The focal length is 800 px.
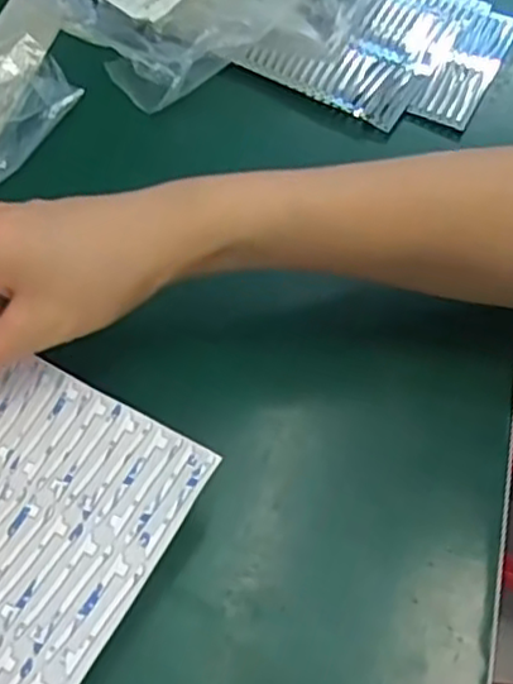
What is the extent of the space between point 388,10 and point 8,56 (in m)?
0.25

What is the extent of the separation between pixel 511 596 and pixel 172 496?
0.85 metres

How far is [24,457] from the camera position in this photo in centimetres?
33.6

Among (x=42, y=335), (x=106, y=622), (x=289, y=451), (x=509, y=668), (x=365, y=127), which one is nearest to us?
(x=106, y=622)

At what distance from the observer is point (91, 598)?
29.5cm

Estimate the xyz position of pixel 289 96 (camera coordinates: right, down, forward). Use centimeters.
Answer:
(1.9, -14.5, 47.6)

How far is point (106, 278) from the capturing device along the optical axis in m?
0.32

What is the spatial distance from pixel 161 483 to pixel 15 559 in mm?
64

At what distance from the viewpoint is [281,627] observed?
329mm

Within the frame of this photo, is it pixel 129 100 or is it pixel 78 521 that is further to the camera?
pixel 129 100

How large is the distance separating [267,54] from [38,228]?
23.6cm

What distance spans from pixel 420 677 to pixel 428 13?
41.7 centimetres

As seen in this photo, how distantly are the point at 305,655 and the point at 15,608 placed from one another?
116mm

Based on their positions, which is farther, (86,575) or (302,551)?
(302,551)

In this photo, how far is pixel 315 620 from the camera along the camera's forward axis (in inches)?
13.12

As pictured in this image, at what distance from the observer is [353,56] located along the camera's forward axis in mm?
490

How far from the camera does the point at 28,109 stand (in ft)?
1.48

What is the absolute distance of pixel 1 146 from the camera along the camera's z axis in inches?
17.22

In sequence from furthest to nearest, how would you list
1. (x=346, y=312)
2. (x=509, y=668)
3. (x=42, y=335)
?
(x=509, y=668) → (x=346, y=312) → (x=42, y=335)

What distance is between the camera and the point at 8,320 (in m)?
0.32

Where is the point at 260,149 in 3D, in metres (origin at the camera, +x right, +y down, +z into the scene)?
(0.002, -0.112, 0.470)

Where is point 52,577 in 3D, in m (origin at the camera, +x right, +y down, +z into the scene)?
(-0.078, 0.089, 0.304)

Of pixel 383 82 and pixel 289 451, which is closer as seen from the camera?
pixel 289 451
